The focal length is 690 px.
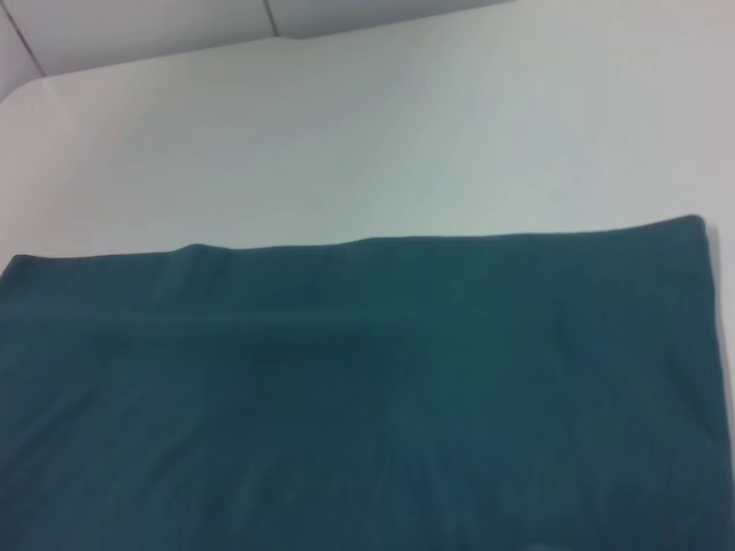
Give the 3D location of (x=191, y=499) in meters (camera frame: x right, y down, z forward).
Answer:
(-0.095, 0.115, 0.365)

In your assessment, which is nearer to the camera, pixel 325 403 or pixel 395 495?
pixel 395 495

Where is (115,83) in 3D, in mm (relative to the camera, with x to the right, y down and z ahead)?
(-333, -252, 904)

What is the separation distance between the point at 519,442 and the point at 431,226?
0.641 feet

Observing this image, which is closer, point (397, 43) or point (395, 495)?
point (395, 495)

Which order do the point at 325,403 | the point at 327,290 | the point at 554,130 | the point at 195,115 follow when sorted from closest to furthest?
the point at 325,403
the point at 327,290
the point at 554,130
the point at 195,115

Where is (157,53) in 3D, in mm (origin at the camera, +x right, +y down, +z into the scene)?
(-284, -295, 920)

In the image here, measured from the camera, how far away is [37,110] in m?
0.90

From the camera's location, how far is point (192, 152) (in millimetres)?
692

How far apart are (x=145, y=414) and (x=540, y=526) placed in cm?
24.1

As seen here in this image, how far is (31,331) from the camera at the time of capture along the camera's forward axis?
0.52 metres

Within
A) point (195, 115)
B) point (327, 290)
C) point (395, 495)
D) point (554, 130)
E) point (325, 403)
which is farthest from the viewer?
point (195, 115)

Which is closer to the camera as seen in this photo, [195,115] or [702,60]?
[702,60]

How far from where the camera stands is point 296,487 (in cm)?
35.4

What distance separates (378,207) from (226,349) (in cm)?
16.3

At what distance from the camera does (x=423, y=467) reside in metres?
0.34

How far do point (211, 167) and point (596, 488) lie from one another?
47.0cm

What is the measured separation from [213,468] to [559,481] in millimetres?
181

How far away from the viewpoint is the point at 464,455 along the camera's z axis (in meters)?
0.34

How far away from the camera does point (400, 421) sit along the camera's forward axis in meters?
0.37

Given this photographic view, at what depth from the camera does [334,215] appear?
0.54 metres

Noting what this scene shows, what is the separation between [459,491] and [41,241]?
0.47 meters

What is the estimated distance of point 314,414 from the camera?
15.25 inches
